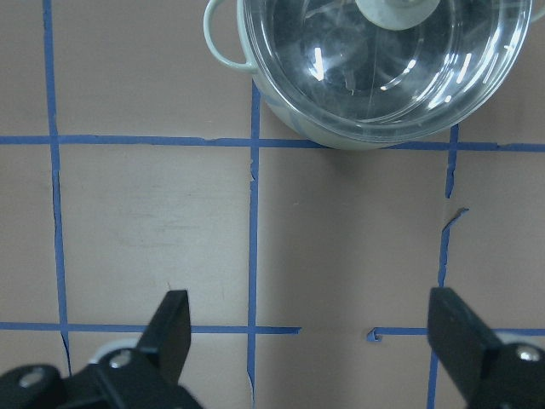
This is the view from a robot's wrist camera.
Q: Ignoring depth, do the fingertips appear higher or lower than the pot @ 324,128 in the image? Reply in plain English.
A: The fingertips are lower in the image.
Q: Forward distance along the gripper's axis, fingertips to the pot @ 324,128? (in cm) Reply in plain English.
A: The fingertips would come level with the pot @ 324,128 after a forward move of 20.4 cm.
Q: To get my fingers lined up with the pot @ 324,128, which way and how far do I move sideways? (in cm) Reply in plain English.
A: The lateral move that lines the hand up with the pot @ 324,128 is 2.2 cm right.
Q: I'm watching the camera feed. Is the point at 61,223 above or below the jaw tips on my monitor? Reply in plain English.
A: In the frame, the point at 61,223 is above the jaw tips.
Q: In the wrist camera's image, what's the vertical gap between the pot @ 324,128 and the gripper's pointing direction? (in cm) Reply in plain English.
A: In the wrist view, the vertical jog that puts the tool tip in line with the pot @ 324,128 is 6.3 cm up.
